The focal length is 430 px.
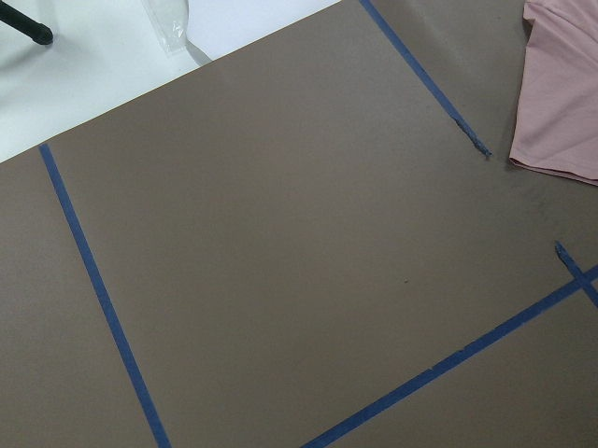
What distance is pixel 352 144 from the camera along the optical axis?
0.460m

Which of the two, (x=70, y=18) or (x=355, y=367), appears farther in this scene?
(x=70, y=18)

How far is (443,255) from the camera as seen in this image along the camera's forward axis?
42.0 cm

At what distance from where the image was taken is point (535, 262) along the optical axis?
41.4 cm

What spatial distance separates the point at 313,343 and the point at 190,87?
31.0 centimetres

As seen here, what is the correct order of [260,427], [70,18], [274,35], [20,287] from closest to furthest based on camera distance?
[260,427] → [20,287] → [274,35] → [70,18]

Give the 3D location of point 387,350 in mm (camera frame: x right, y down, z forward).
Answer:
(80, 113, 394)

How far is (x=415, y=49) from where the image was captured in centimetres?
49.4

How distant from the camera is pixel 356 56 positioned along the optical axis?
493 millimetres

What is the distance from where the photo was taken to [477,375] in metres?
0.385

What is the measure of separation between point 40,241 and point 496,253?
45.2cm

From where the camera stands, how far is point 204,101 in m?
0.483

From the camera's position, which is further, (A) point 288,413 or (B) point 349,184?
(B) point 349,184

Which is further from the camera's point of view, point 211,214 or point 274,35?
point 274,35

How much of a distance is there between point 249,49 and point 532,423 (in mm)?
472

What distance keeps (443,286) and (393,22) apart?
12.21 inches

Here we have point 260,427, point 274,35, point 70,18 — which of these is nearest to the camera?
point 260,427

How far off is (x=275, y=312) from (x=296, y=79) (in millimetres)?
258

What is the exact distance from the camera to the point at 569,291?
0.405 meters

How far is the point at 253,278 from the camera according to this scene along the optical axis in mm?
419

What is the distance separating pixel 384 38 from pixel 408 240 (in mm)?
242

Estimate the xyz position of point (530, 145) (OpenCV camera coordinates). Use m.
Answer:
(0.240, -0.085, 0.451)

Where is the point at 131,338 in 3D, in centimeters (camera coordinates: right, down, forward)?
(-15.7, 10.5, 40.6)
